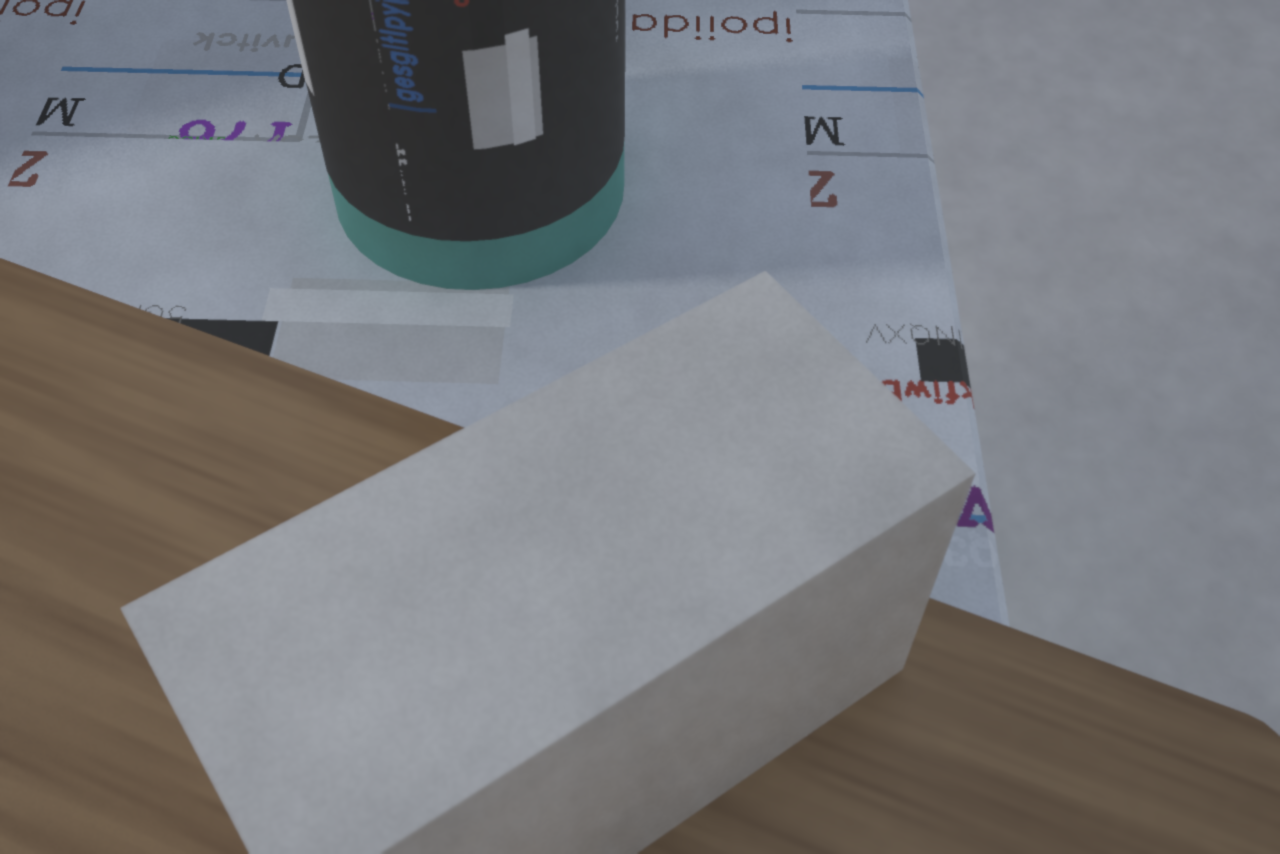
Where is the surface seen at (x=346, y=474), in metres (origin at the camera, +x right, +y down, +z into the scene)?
(-0.058, 0.009, 0.258)

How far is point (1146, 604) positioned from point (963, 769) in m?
1.008

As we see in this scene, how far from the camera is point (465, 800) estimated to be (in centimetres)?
15.6

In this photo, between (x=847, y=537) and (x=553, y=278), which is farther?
(x=553, y=278)

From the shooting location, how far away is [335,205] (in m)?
0.297

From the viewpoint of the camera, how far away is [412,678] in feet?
0.543

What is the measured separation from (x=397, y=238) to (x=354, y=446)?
4.8 cm

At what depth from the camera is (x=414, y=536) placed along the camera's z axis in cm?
17.8

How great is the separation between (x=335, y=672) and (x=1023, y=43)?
64.06 inches

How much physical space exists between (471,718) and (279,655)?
0.026 metres

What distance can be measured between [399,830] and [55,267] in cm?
19.0

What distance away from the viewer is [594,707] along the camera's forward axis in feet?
0.536

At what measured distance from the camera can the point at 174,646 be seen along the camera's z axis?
0.168 metres

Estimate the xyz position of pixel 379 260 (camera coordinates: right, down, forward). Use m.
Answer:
(-0.058, -0.037, 0.291)

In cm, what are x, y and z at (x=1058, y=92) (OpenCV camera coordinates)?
(49.9, -39.9, 156.9)

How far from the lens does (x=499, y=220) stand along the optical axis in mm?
273

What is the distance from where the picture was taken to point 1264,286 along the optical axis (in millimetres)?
1380

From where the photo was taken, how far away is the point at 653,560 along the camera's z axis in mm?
176

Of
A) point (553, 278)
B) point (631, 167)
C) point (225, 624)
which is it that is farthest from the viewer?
point (631, 167)

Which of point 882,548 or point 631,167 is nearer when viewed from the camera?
point 882,548

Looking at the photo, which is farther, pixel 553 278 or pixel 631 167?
pixel 631 167

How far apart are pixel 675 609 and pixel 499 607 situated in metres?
0.023

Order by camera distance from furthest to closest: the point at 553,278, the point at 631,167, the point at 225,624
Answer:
the point at 631,167
the point at 553,278
the point at 225,624
